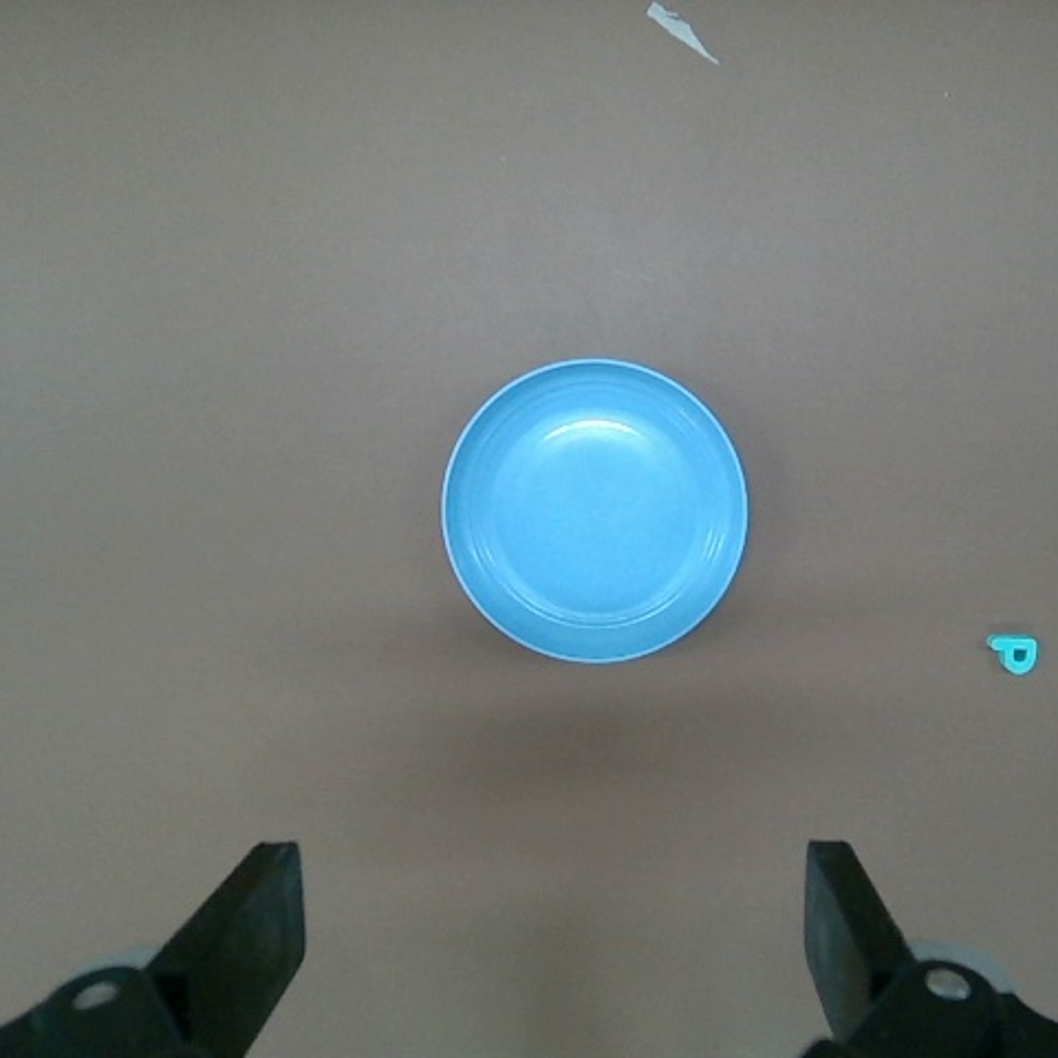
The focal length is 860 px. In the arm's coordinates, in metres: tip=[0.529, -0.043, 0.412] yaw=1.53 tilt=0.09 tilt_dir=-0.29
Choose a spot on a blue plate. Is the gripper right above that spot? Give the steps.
Blue plate: at (596, 486)
Spot straight below the gripper: (608, 526)
Gap right in the picture ~ -0.008 m
Gap up in the picture ~ 0.028 m
Picture right, in the arm's axes = (cos(yaw), sin(yaw)) = (cos(1.53), sin(1.53)) = (0.041, 0.999)
Picture up, in the arm's axes = (-sin(yaw), cos(yaw)) = (-0.999, 0.041)
Move = gap right * picture right + gap up * picture up = -0.008 * (0.041, 0.999) + 0.028 * (-0.999, 0.041) = (-0.028, -0.007) m
Goal = tip + move = (0.529, -0.043) + (-0.028, -0.007) = (0.501, -0.050) m
Distance to move = sqrt((-0.028)**2 + (-0.007)**2) = 0.029 m
Lined up (within 0.02 m)? 0.029 >= 0.02, so no
